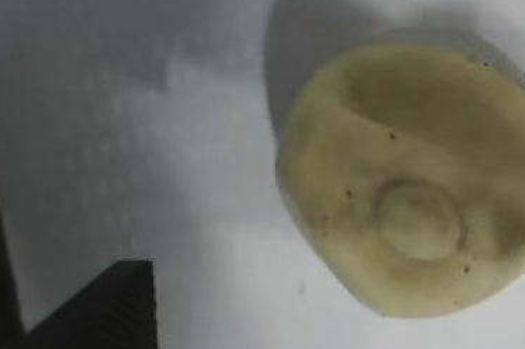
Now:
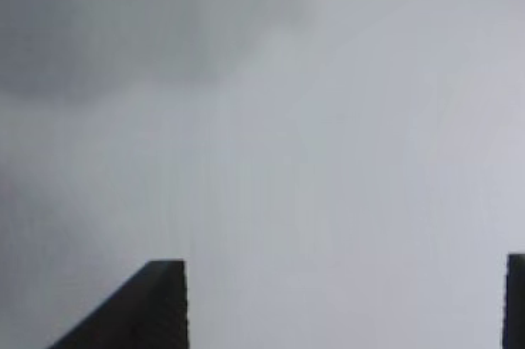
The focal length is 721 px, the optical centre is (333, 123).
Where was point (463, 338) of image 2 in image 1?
out of view
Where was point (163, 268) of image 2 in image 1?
on the gripper
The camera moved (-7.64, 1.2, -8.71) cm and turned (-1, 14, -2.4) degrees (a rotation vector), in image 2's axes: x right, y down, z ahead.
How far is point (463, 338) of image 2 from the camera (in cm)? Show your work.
Match in image 1: out of view, so can't triangulate
Depth by eye ≈ 28.0 cm
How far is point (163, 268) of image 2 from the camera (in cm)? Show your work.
Match in image 1: it moves with the camera, so can't triangulate
Depth by eye ≈ 11.2 cm
